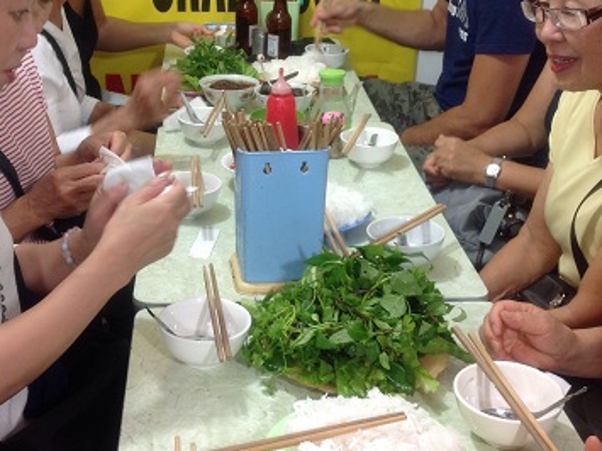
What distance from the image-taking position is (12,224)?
1.89 meters

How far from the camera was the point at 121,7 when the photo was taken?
12.4 feet

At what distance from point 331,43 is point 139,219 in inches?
86.6

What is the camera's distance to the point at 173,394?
1251mm

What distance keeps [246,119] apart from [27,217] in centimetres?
74

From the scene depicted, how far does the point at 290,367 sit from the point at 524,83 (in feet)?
6.35

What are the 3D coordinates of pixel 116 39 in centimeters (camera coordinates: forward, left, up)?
(359, 83, 84)

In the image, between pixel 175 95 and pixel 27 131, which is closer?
pixel 27 131

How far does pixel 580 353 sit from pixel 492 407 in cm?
31

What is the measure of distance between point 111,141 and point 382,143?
2.39 feet

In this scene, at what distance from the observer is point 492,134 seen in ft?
8.48

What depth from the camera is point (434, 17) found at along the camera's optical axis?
3584 millimetres

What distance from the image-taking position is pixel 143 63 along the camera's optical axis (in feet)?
12.9

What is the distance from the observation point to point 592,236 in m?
1.71

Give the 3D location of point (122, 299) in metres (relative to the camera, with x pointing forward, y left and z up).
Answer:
(2.12, 0.47, -0.19)

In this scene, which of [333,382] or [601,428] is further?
[601,428]

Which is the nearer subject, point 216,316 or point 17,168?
point 216,316

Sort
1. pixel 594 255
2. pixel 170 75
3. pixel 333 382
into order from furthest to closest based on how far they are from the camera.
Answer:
1. pixel 170 75
2. pixel 594 255
3. pixel 333 382

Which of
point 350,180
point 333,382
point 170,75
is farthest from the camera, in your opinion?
point 170,75

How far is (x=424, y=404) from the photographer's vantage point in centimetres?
125

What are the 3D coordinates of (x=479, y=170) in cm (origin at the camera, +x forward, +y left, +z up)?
(243, -53, 17)

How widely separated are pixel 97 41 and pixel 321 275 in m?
2.56

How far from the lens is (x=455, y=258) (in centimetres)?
167
